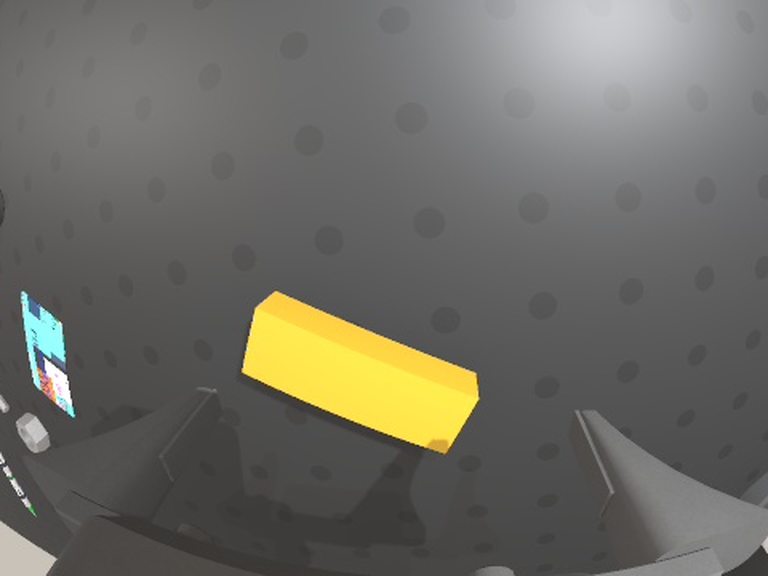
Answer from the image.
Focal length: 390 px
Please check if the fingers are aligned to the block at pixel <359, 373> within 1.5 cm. Nope
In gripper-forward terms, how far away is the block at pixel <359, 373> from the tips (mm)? The block at pixel <359, 373> is 54 mm ahead.
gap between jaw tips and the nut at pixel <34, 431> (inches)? Distance is 14.3 in.
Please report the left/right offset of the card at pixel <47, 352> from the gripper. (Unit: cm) Around 26.2 cm to the left.
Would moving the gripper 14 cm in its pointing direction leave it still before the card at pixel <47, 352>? Nope
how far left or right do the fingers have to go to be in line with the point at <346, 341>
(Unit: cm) 2.3 cm to the left, approximately.
